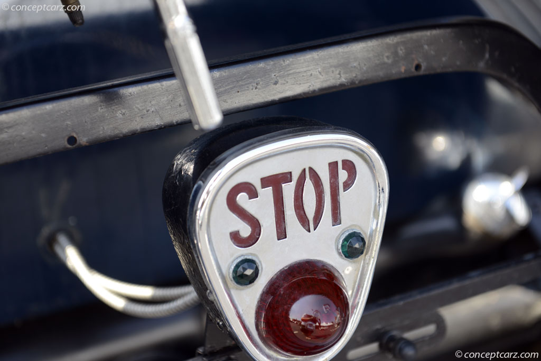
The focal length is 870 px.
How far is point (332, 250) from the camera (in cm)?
57.5
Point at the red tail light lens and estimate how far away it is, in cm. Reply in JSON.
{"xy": [303, 309], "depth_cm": 56.2}
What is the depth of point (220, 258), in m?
0.55
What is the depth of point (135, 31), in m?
0.72
